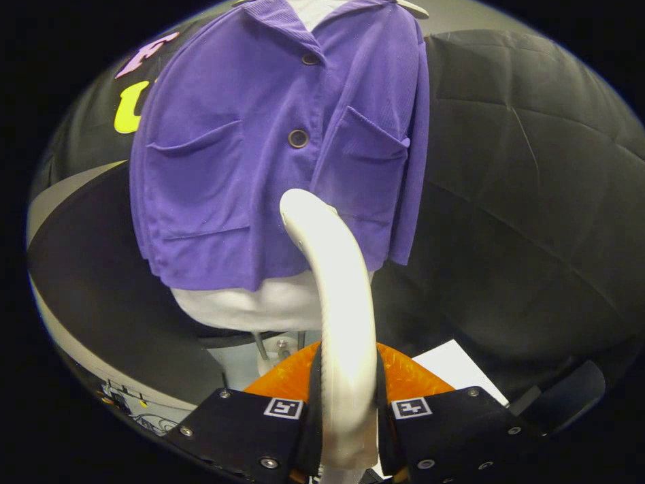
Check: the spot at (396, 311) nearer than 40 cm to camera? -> no
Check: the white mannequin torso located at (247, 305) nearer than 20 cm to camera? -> no
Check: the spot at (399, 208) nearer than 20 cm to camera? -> no
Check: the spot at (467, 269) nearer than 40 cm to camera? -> no
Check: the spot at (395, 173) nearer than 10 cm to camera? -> no
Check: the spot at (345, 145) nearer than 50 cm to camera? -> yes
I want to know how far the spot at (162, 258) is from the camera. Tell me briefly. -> 25.6 cm, roughly.
